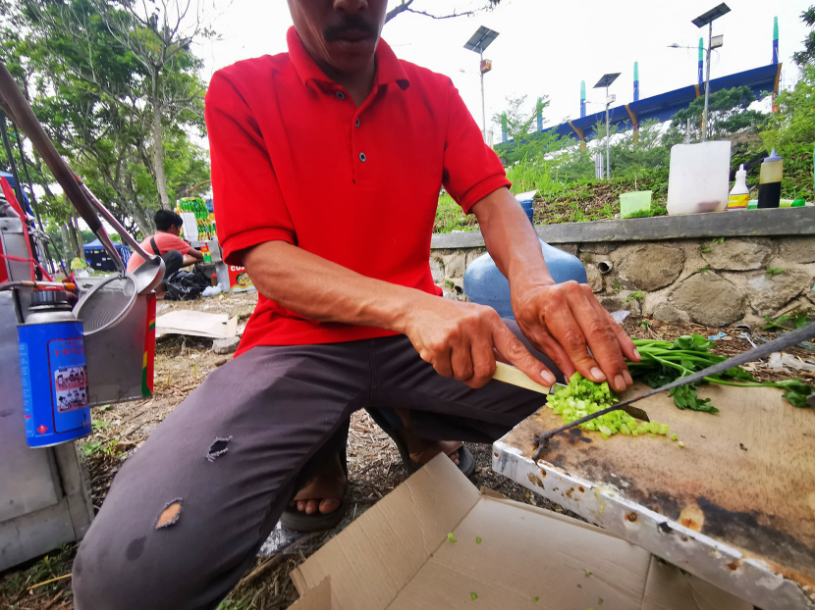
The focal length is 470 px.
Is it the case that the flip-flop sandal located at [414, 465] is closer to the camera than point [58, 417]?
no

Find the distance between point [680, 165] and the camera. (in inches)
It's about 62.2 inches away.

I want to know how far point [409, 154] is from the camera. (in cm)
About 98.4 centimetres from the camera.

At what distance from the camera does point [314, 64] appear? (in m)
Looks like 0.945 metres.

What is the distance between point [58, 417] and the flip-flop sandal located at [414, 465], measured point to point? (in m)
roughly 0.734 metres

